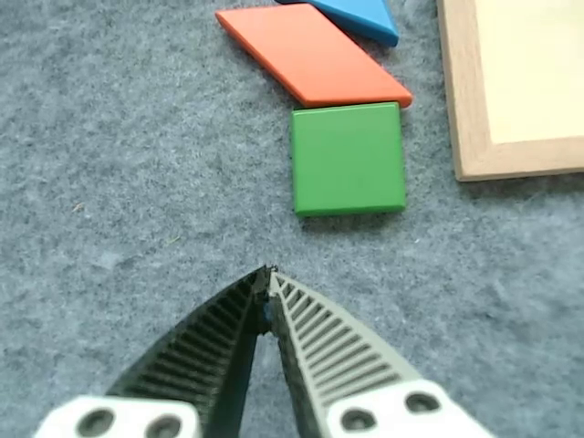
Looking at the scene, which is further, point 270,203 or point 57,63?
point 57,63

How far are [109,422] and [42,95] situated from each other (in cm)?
13.9

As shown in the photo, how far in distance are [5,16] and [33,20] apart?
15mm

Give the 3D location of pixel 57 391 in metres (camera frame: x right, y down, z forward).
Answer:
(-0.083, 0.061, 0.146)

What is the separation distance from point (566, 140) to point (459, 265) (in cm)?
4.8

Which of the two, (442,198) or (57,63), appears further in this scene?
(57,63)

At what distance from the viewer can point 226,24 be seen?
0.468 ft

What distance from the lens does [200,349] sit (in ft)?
0.307

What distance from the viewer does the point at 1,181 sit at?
0.526 ft

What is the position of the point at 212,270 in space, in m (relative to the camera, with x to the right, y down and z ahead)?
(-0.028, 0.018, 0.143)

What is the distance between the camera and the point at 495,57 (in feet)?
0.428

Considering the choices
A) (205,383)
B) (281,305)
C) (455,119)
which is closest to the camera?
(205,383)

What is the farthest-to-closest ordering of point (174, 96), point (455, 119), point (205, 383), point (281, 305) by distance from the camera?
point (174, 96) > point (455, 119) > point (281, 305) > point (205, 383)

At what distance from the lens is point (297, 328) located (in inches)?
3.88

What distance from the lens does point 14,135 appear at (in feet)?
0.531

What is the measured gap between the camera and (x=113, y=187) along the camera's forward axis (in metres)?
0.152

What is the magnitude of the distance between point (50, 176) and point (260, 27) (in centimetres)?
9.6

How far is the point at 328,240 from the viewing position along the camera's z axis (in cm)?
13.8

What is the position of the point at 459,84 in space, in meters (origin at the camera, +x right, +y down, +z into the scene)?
(0.052, -0.042, 0.129)

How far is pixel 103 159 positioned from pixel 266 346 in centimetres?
9.1

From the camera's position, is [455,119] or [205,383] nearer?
[205,383]

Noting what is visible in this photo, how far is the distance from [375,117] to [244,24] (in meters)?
0.056

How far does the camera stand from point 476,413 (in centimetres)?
12.4
